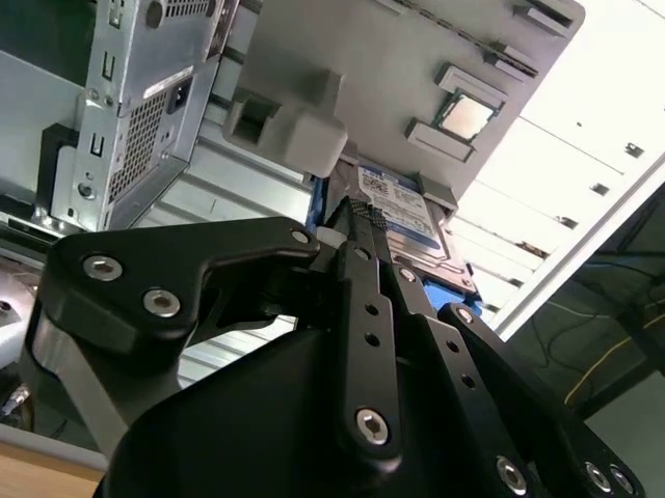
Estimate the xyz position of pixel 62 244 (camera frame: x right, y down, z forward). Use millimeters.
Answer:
(-48, -1, 73)

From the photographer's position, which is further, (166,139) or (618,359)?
(618,359)

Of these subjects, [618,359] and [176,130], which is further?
[618,359]

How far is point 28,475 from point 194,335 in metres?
1.535

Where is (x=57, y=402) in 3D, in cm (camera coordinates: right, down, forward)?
(-5.3, 3.0, 7.9)

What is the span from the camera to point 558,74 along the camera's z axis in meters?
0.323

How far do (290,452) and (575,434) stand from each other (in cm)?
6.2

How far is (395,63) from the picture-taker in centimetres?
31.8

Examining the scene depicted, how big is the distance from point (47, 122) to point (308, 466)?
0.215m

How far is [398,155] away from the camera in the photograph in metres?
0.355

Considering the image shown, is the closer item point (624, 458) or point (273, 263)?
point (273, 263)

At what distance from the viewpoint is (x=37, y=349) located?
0.252 ft

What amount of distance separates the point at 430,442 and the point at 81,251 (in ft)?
0.234

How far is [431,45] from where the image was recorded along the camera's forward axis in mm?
309

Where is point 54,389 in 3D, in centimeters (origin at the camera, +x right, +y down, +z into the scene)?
(-5.3, 2.7, 7.8)

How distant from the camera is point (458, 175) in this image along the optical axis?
36.4 centimetres

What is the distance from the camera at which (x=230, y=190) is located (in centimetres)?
38.9

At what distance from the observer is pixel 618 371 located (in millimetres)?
1638

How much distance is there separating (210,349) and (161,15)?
0.403 meters

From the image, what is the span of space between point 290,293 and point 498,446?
6.1 centimetres

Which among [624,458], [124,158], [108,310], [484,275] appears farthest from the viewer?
[624,458]

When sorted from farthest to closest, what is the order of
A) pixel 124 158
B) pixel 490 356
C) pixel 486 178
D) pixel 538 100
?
1. pixel 486 178
2. pixel 538 100
3. pixel 124 158
4. pixel 490 356

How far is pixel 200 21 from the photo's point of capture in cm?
23.4
